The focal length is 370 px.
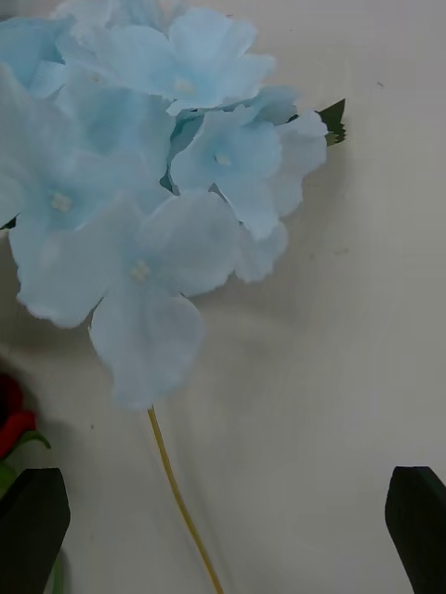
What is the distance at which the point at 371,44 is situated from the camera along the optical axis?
169 mm

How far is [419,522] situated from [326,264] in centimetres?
11.0

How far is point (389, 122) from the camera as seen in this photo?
0.548 feet

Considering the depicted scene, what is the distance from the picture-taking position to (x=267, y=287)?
174 mm

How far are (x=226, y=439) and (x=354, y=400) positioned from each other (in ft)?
0.207

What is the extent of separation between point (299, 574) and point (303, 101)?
225mm

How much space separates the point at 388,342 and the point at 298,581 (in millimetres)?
121

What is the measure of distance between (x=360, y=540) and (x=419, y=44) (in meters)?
0.230

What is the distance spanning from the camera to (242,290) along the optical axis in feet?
0.578

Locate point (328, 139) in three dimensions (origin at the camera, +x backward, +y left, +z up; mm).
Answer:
(-167, -51, 73)

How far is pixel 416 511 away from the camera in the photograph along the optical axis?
0.086 m

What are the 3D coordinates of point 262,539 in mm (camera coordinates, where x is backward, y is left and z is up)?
(-173, -21, -116)

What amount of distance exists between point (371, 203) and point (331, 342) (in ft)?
0.220

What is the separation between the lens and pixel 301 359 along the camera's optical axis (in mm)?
171

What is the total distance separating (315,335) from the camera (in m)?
0.171

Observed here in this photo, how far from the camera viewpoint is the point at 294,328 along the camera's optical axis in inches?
6.78

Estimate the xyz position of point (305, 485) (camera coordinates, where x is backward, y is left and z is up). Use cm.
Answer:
(-17.0, -4.1, -8.8)

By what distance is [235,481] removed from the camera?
17.5cm
